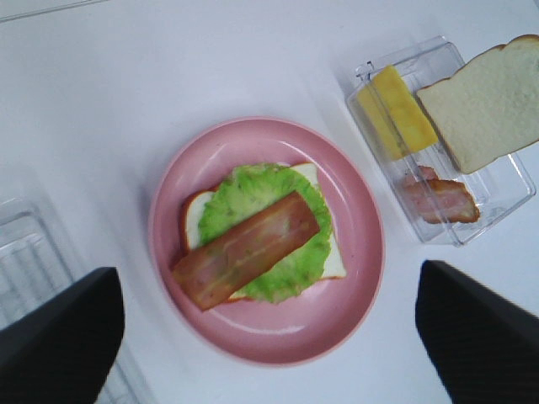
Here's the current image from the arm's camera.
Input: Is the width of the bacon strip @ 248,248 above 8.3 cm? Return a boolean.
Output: false
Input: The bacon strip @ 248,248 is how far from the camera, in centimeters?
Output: 32.9 cm
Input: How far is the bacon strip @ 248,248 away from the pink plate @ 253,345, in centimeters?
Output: 7.9 cm
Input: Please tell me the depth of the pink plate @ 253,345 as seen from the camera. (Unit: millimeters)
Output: 336 mm
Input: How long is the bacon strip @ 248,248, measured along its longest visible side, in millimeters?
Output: 123 mm
